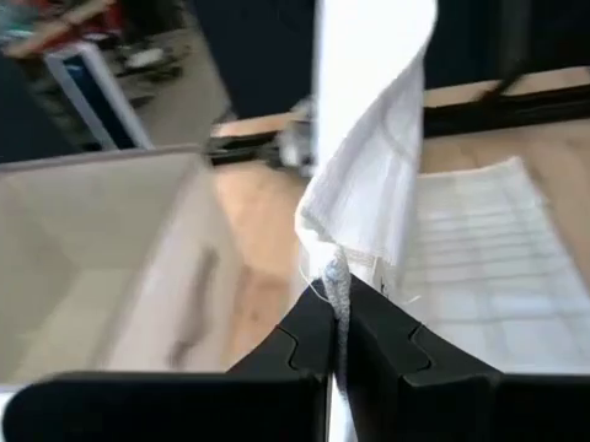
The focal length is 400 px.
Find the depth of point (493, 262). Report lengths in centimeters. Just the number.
47.8

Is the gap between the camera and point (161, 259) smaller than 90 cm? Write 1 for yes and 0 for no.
1

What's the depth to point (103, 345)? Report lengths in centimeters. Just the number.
28.3

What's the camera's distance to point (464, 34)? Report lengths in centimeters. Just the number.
125.2

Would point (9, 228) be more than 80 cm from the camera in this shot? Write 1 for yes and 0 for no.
0

